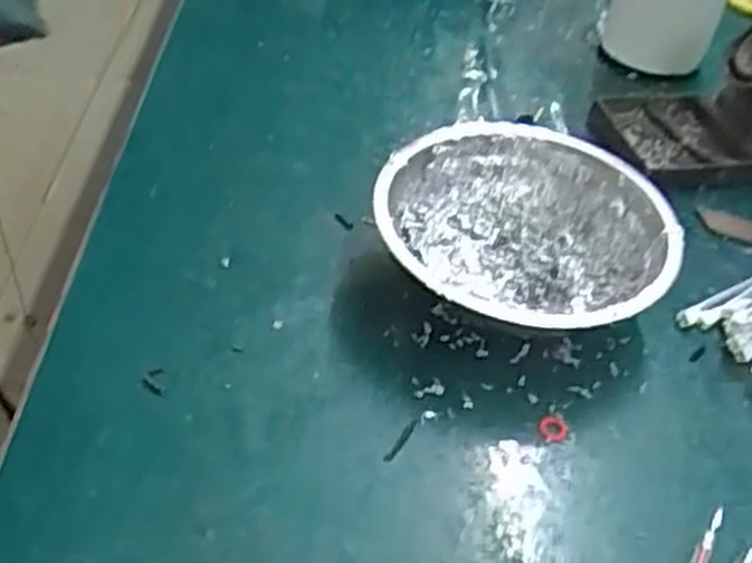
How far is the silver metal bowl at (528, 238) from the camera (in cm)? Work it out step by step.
Endpoints: (376, 181), (679, 273)
True size ≈ 14.1 cm
Size in the image = sqrt((679 - 376)^2 + (273 - 181)^2) = 317 px
Focal length ≈ 890 px
Distance = focal length * true size / size in the image = 890 * 14.1 / 317 = 39.6 cm
